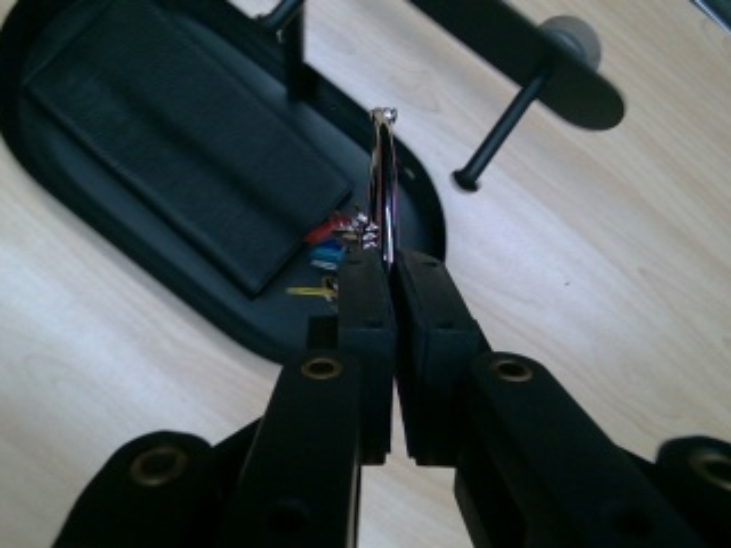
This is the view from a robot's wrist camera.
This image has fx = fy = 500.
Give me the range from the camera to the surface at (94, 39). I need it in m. 0.284 m.
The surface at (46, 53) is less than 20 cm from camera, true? no
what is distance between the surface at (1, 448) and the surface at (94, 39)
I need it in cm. About 25.3 cm.
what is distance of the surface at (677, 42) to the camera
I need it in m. It's roughly 0.347 m from the lens.
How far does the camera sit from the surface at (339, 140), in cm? About 31.7 cm from the camera.
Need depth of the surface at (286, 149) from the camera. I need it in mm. About 299 mm from the camera.
